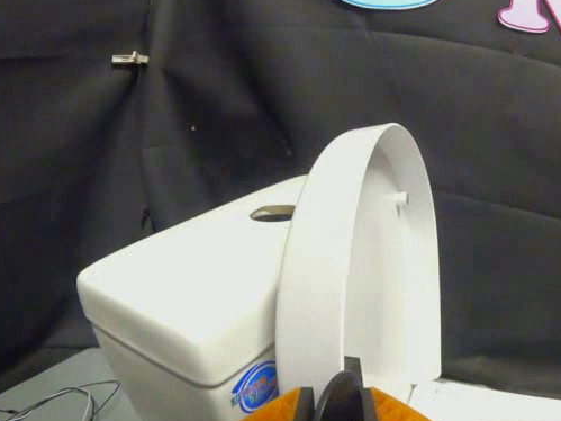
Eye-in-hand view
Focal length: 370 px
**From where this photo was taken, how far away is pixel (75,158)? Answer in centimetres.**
approx. 83.4 centimetres

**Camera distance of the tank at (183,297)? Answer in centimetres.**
approx. 15.5 centimetres

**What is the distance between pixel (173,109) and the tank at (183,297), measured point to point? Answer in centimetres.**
approx. 88.3 centimetres

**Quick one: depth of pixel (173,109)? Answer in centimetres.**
approx. 92.7 centimetres

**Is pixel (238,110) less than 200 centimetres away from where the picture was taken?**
yes

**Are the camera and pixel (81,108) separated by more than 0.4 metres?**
yes

